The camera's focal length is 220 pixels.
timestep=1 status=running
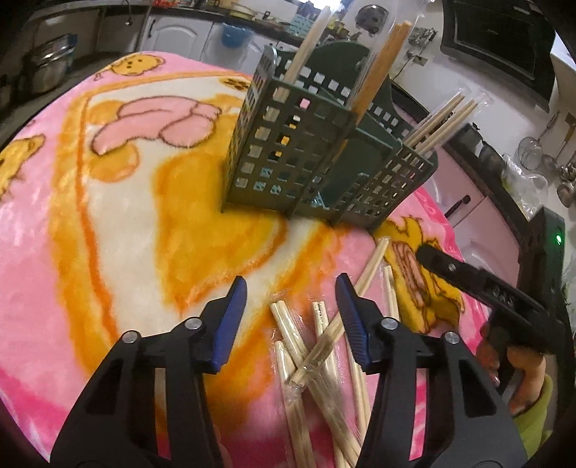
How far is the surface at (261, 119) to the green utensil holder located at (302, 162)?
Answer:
4.6 cm
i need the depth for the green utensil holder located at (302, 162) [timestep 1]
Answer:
15.5 cm
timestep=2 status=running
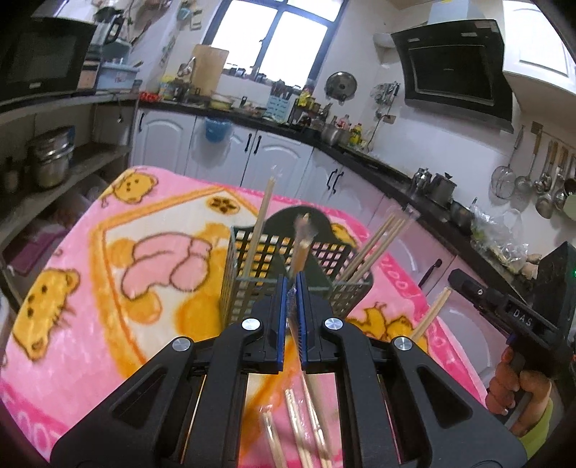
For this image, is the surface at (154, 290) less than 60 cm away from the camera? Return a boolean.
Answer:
True
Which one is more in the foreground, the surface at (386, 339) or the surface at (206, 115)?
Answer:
The surface at (386, 339)
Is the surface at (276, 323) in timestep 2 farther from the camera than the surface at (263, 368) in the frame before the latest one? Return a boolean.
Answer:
False
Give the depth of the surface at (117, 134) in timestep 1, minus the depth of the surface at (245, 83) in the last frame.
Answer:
-143.4 cm
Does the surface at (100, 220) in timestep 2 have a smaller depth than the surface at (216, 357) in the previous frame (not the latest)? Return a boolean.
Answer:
False
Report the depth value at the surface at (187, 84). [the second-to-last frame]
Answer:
30.4 cm
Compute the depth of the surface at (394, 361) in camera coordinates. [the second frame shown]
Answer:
5.8 cm
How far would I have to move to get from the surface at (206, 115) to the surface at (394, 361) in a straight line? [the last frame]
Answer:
147.7 cm
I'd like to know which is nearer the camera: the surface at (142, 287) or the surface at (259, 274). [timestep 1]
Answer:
The surface at (142, 287)
